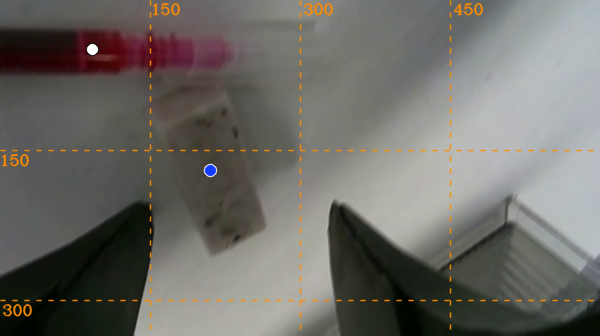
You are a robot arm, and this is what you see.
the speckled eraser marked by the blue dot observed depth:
138 millimeters
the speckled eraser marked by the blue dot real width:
21 millimeters
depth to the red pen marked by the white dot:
109 millimeters
